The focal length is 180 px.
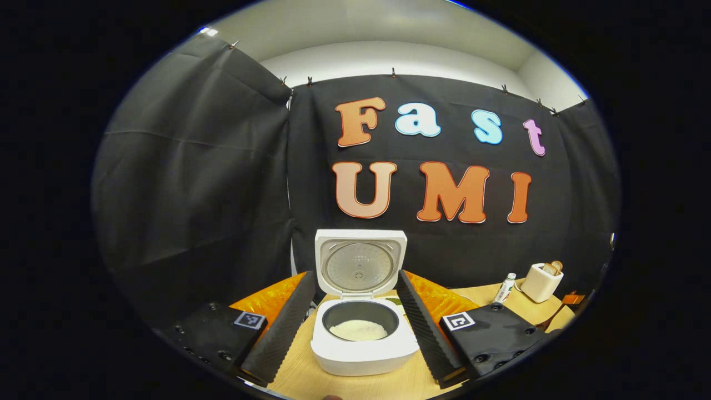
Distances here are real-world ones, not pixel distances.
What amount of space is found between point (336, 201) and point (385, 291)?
0.580 meters

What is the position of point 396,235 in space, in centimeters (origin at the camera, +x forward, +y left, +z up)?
(45.2, -11.1, -9.9)

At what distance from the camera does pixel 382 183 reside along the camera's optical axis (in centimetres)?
85.7

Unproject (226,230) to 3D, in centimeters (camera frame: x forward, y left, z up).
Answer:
(56.7, 50.5, -12.6)

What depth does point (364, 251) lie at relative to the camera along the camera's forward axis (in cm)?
46.1

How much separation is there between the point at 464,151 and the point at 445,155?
10.9 centimetres

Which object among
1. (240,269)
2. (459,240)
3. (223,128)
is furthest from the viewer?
(459,240)

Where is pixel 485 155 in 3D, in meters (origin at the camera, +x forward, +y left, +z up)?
(0.693, -0.670, 0.272)

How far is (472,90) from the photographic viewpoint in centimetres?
67.6

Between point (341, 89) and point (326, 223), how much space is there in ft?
3.197

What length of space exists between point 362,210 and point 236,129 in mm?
755

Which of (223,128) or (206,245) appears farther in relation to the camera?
(223,128)

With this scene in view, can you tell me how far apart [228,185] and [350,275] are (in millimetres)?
591

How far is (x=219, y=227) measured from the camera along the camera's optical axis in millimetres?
528

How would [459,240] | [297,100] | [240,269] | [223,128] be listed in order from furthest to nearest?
[297,100] > [459,240] > [240,269] > [223,128]

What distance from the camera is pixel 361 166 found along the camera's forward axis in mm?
892

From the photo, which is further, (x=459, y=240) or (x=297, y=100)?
(x=297, y=100)

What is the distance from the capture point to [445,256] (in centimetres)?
75.8

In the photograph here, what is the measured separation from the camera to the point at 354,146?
90.5 cm

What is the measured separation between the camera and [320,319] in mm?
380

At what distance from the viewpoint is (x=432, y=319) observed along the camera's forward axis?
0.070m

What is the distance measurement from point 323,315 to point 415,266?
56.4 cm

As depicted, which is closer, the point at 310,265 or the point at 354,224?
the point at 354,224
